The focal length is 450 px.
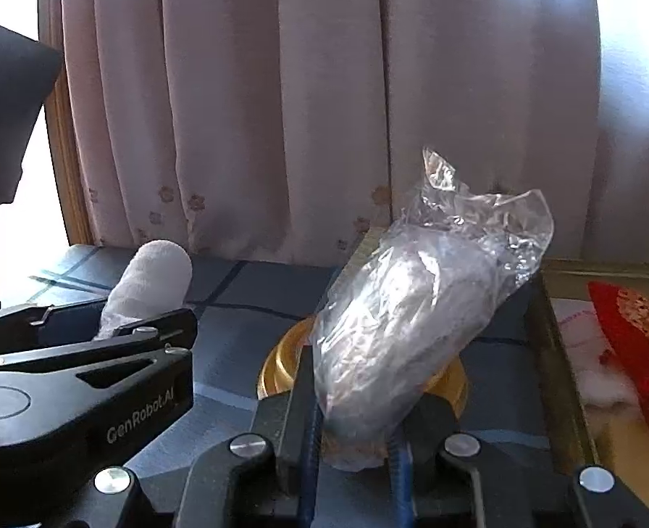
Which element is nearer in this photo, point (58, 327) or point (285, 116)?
point (58, 327)

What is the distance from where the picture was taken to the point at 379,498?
0.197 m

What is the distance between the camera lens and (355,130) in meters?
0.369

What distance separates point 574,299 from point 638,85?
0.624 feet

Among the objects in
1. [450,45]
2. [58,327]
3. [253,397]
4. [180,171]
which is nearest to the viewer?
[58,327]

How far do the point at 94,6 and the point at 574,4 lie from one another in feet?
1.436

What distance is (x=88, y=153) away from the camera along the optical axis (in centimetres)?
44.0

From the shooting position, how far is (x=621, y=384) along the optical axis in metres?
0.190

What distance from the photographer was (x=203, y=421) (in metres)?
0.255

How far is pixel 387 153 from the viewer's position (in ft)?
1.227

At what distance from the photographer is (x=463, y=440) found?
0.080 metres

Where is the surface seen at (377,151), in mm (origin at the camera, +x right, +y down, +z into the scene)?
(45, -95, 374)

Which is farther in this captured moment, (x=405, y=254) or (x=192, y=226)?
(x=192, y=226)

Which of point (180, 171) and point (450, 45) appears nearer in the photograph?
point (450, 45)

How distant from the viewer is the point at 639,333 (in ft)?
0.618

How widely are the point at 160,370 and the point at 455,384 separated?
0.509ft

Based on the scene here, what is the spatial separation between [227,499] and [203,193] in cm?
38.9

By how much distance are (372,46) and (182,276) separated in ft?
0.800

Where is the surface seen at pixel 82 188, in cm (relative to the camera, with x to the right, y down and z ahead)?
(-33.0, -9.8, 54.4)

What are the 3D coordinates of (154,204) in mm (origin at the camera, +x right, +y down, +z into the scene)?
(-185, -63, 463)

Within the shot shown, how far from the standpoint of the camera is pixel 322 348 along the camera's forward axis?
0.104 m

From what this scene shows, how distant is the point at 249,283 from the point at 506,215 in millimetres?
322

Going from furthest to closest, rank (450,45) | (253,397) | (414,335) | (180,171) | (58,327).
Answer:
(180,171)
(450,45)
(253,397)
(58,327)
(414,335)
